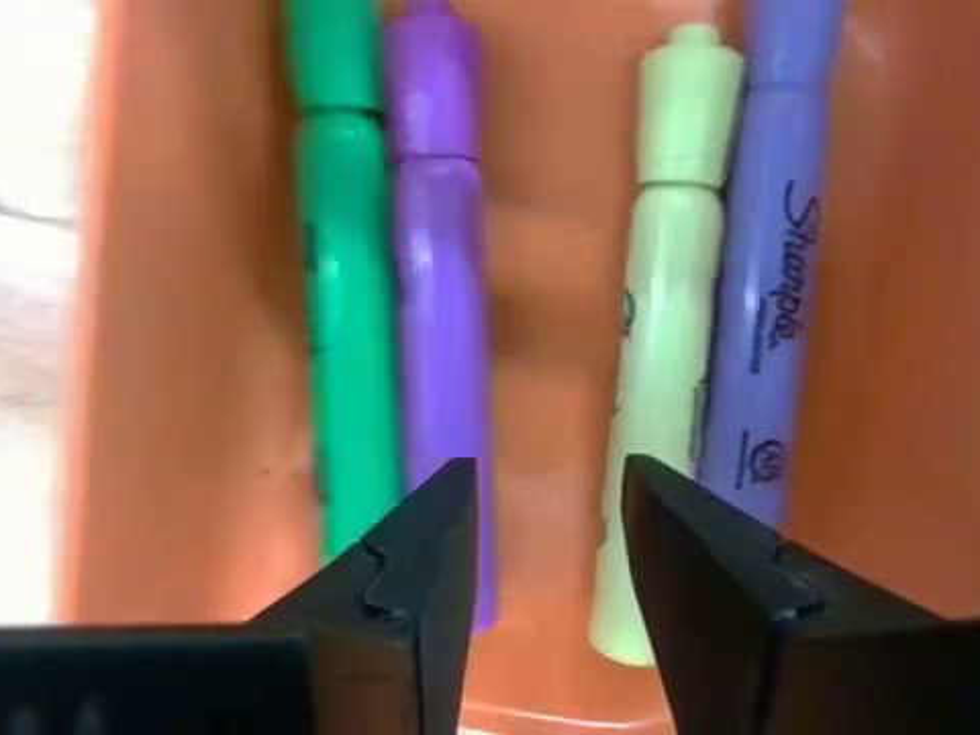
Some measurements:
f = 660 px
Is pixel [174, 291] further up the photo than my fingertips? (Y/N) Y.
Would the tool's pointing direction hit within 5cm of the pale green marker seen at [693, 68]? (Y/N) N.
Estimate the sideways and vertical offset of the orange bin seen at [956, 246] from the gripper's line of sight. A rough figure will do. Right by 7cm, up by 4cm.
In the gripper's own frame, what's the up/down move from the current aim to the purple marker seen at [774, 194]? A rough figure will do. Up by 4cm.
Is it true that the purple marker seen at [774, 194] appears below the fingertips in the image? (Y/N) N.
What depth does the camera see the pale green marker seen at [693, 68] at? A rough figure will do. Roughly 12cm.
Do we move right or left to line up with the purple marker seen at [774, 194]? Right.
